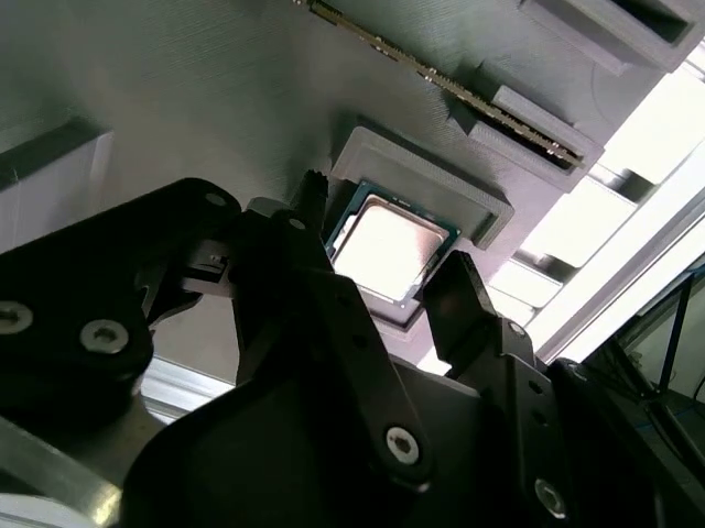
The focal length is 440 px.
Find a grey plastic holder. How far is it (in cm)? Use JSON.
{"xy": [382, 160], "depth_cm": 13.1}
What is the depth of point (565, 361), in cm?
11.4
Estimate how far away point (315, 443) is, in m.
0.067
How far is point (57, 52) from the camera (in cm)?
12.7
